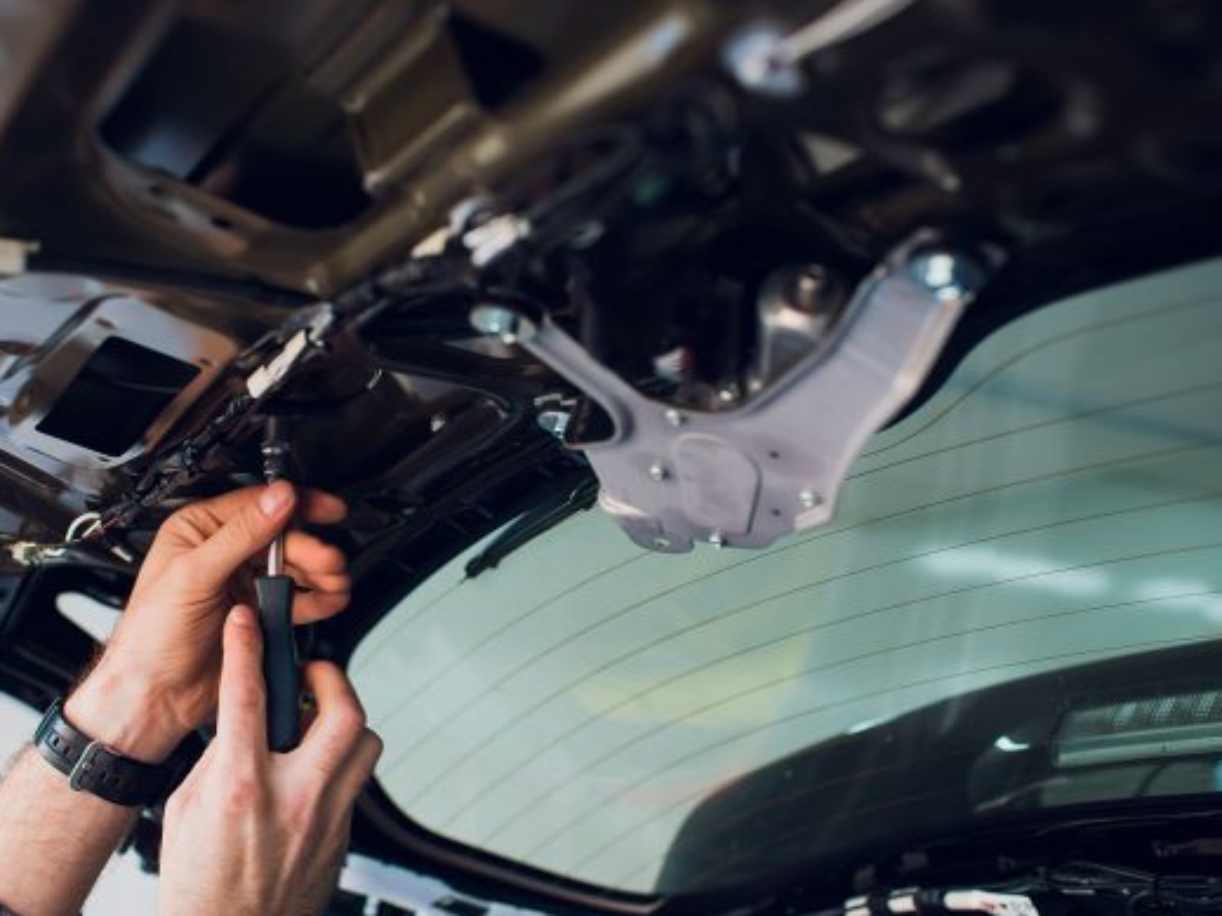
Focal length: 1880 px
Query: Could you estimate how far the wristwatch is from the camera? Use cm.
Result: 97.7 centimetres
